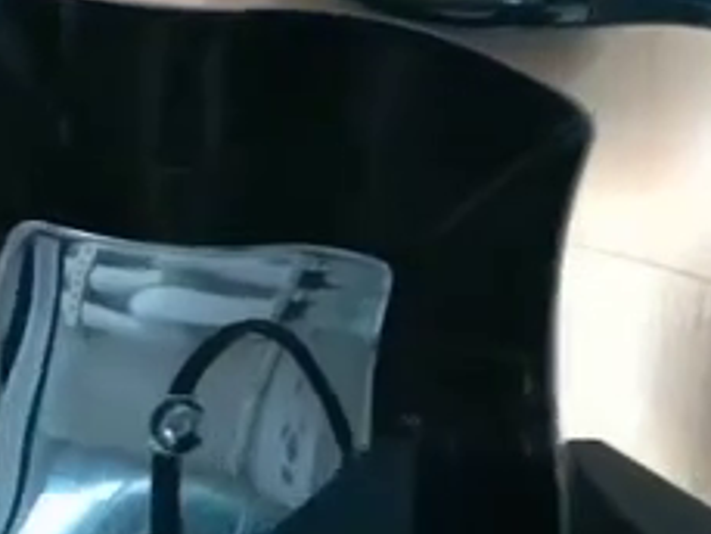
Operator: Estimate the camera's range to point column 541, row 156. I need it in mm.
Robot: 135 mm
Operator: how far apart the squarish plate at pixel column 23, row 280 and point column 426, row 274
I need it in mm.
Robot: 52 mm
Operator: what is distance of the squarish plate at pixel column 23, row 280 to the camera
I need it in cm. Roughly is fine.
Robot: 13 cm
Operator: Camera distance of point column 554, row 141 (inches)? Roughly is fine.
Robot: 5 in
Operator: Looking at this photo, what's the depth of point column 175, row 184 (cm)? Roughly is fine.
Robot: 13 cm
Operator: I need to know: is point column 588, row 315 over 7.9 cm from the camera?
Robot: yes
